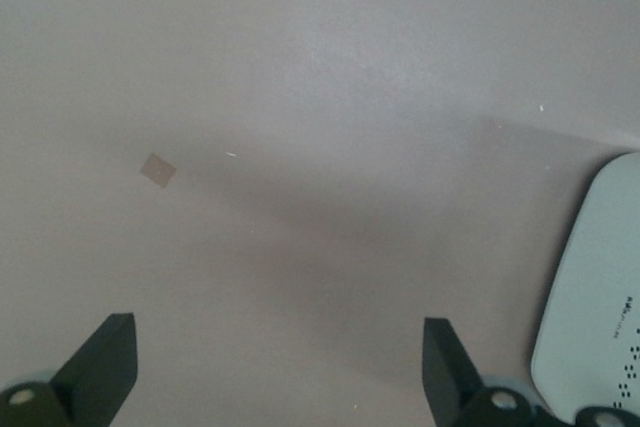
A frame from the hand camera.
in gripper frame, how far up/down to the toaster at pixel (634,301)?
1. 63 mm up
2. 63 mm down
2
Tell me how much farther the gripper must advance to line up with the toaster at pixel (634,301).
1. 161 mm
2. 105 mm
1
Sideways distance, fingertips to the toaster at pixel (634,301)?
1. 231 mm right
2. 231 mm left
1
